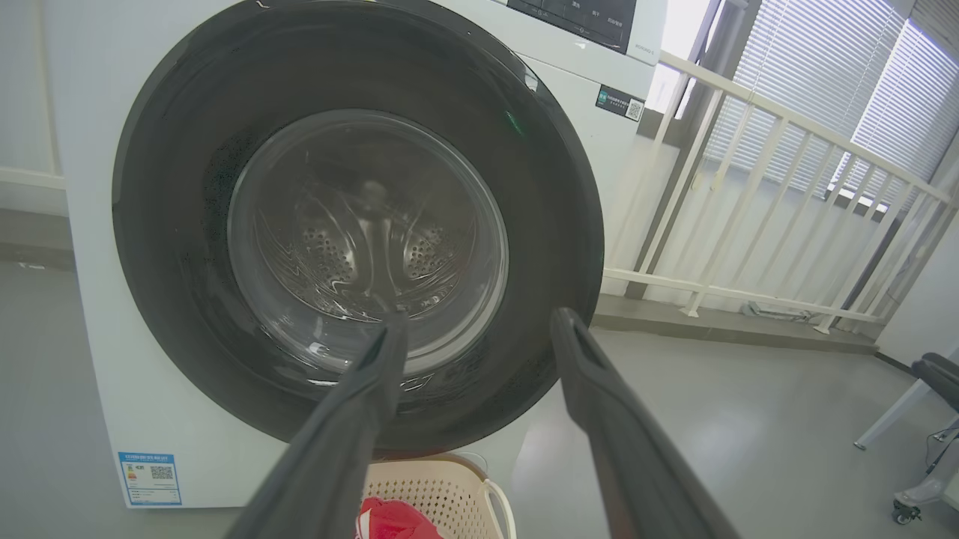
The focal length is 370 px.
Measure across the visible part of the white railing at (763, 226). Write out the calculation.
Real span: about 87.7 cm
Endpoints: (731, 298), (813, 120)
Span in the image = sqrt((813 - 731)^2 + (298 - 120)^2) = 196 px
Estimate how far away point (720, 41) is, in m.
1.460
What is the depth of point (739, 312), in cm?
195.9
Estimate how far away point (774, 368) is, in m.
1.533
